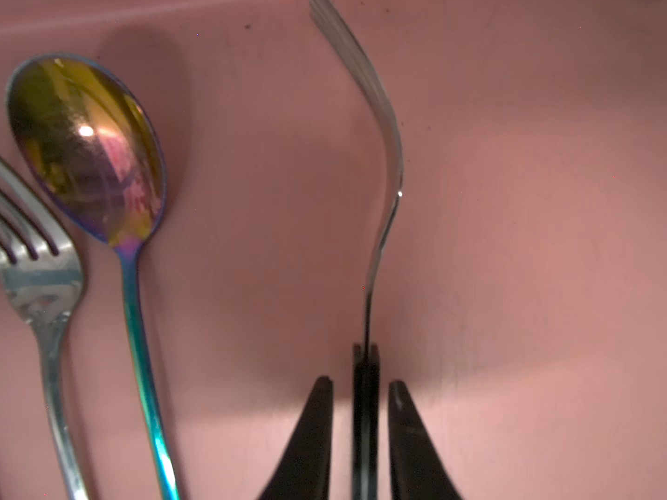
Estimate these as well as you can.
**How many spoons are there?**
Just one

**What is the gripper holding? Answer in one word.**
Fork

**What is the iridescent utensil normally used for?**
It is used for scooping, stirring or eating food.

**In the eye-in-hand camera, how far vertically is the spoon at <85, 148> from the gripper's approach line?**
up by 6.3 cm

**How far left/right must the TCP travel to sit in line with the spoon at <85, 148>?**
left by 8.0 cm

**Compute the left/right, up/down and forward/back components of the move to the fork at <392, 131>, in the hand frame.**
right by 1.0 cm, up by 6.3 cm, forward by 4.6 cm

